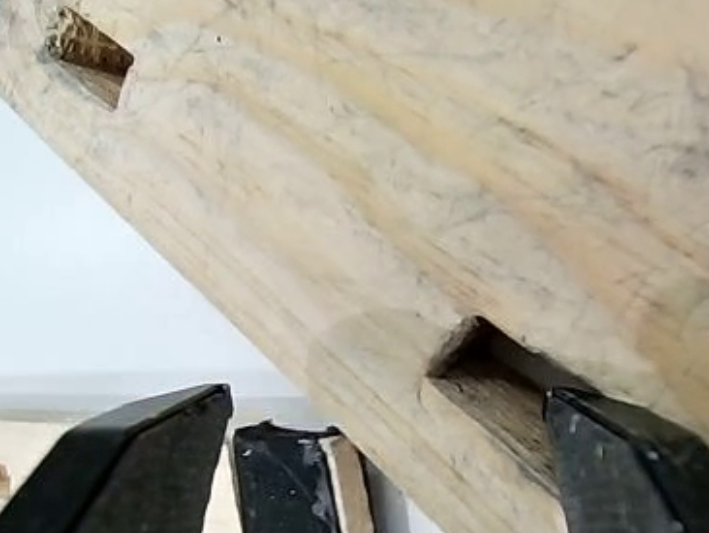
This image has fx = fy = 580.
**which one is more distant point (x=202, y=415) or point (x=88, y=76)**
point (x=88, y=76)

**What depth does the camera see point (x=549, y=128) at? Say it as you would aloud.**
four inches

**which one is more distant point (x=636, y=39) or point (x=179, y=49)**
point (x=179, y=49)

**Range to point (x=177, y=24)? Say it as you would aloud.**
six inches

